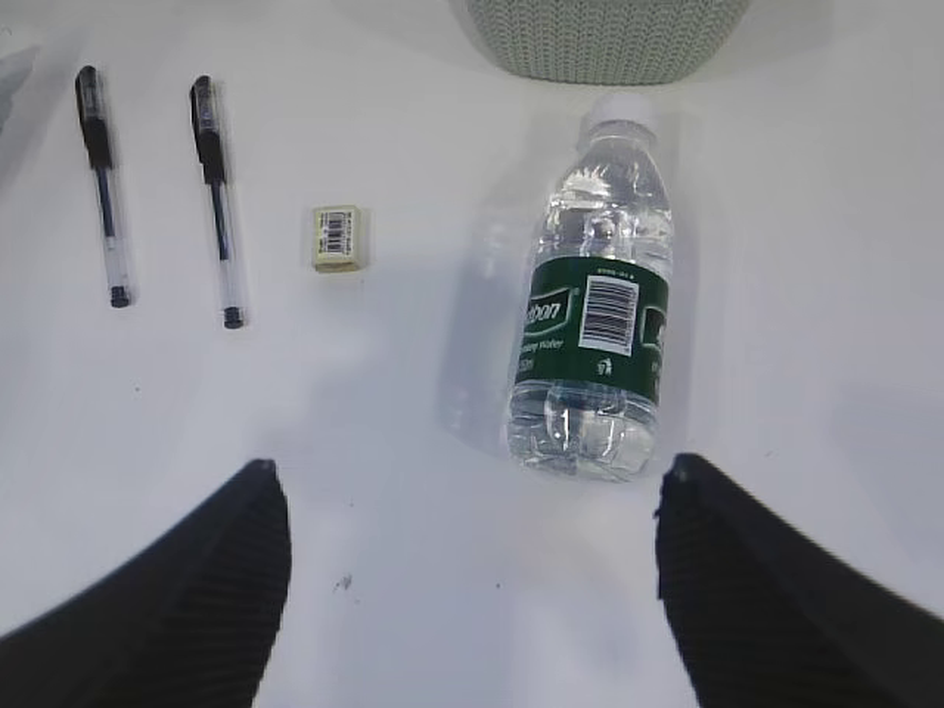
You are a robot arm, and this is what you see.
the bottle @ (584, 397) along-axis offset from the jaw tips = 0.141 m
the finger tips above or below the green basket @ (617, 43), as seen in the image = below
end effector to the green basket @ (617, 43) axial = 0.270 m
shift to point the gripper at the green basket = right by 0.076 m, up by 0.052 m
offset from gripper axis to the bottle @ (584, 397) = right by 0.047 m, down by 0.067 m
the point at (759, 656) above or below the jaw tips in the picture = below
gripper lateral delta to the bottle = right by 0.047 m
